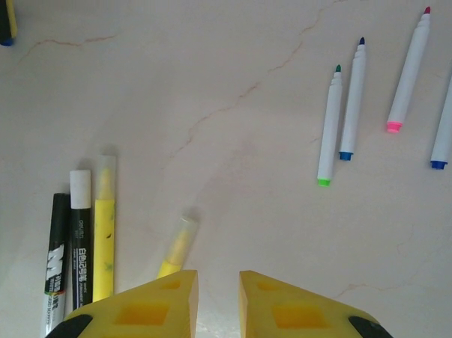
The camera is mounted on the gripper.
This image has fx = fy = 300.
Give the straight-line distance between the yellow highlighter located at (103,286) and the tool tip.
roughly 6.8 inches
Q: in the gripper's frame, how should the end effector translate to align with the white pen located at (356,85)?
right 3.8 inches, up 1.5 inches
